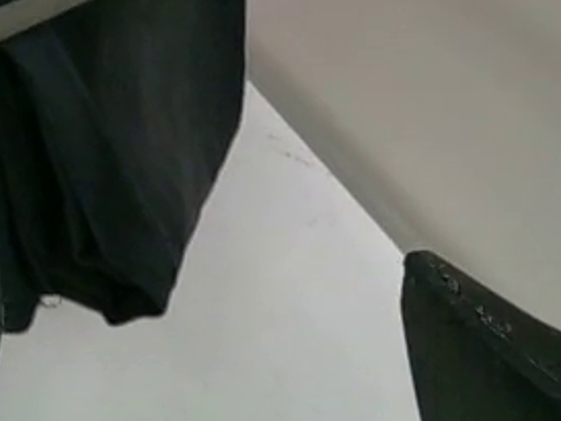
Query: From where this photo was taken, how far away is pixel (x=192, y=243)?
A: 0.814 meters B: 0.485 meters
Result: A: 0.814 meters
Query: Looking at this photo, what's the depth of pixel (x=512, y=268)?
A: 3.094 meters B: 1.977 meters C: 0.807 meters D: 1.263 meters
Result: C: 0.807 meters
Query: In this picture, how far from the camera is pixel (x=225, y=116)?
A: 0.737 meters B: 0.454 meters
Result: B: 0.454 meters
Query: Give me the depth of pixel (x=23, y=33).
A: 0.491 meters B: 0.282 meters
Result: B: 0.282 meters
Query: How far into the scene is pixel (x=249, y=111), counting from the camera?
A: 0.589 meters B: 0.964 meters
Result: B: 0.964 meters
